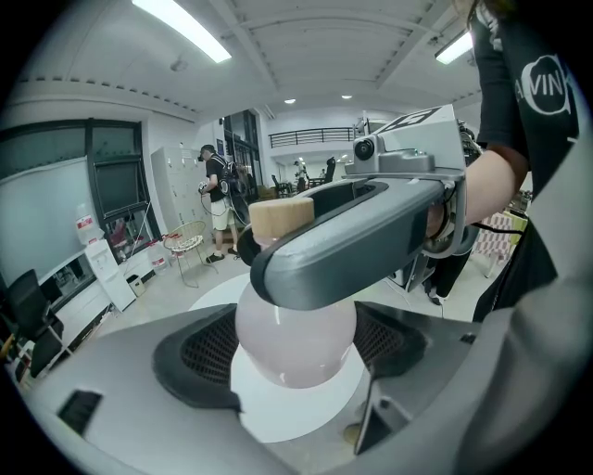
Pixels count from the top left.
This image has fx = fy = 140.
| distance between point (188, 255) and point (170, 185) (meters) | 1.2 |
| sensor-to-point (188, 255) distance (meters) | 2.0 |
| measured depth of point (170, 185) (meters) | 1.6 |
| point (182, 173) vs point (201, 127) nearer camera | point (182, 173) |
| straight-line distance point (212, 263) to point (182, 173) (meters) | 1.6 |
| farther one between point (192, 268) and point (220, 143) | point (220, 143) |
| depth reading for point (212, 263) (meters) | 1.9 |
